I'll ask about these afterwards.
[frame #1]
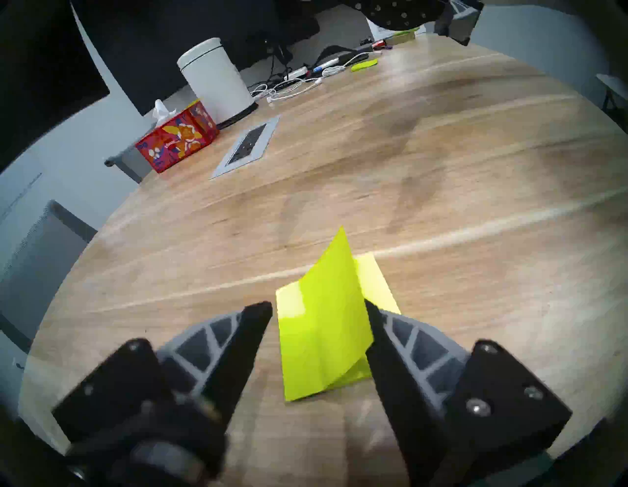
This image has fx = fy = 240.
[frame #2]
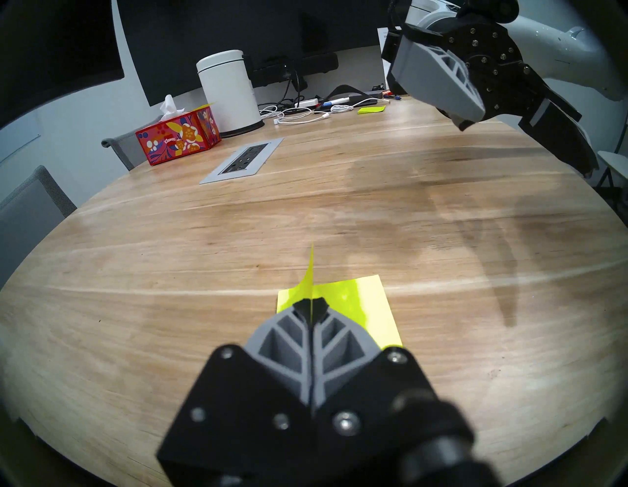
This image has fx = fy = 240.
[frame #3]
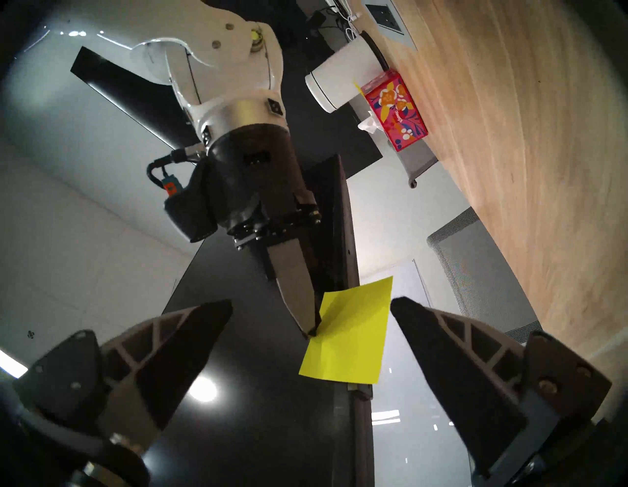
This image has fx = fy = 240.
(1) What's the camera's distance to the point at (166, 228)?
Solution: 204.3 cm
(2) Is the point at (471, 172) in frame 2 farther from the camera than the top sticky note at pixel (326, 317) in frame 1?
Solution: yes
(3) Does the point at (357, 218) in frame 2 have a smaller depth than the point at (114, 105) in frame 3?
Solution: yes
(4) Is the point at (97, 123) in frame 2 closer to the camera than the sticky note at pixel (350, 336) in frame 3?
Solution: no
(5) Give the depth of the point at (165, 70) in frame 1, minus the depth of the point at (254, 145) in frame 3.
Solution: 82.8 cm
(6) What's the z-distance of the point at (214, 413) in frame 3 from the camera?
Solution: 19.2 cm
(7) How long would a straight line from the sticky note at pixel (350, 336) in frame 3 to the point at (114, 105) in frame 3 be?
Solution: 172.5 cm
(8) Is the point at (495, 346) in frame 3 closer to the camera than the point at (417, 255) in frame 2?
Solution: yes
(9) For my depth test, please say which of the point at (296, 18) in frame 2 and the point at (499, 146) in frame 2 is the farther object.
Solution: the point at (296, 18) in frame 2
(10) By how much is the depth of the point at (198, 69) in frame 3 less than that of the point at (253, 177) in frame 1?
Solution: 19.6 cm
